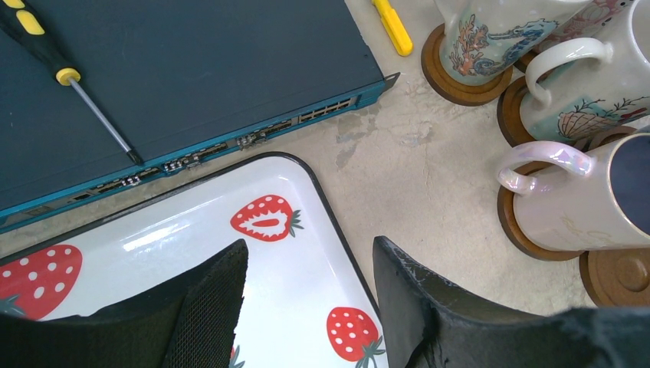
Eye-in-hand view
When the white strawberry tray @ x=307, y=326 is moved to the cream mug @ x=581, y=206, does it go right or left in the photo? right
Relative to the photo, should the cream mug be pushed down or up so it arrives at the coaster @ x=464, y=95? up
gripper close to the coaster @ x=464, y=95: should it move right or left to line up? right
